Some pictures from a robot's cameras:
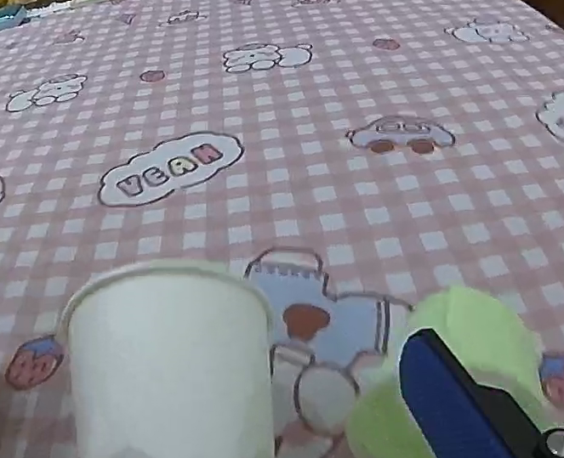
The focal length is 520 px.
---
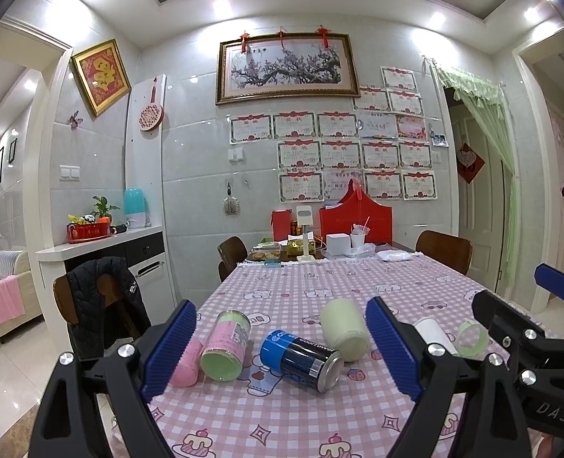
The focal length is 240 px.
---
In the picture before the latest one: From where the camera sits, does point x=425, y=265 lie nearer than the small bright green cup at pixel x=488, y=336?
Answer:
no
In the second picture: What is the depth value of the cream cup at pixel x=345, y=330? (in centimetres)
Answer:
I'd estimate 33.4 centimetres.
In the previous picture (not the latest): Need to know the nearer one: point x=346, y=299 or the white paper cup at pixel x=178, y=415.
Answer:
The white paper cup at pixel x=178, y=415.
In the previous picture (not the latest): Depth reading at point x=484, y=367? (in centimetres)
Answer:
Depth: 13.4 centimetres.
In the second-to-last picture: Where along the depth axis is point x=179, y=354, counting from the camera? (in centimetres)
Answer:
I'd estimate 14.4 centimetres.
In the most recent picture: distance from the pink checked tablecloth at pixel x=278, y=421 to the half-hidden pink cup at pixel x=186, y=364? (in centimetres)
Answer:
Approximately 15.2 centimetres.
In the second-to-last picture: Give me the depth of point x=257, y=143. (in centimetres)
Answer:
Approximately 34.1 centimetres.
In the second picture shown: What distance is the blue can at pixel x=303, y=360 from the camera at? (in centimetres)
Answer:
Depth: 27.6 centimetres.
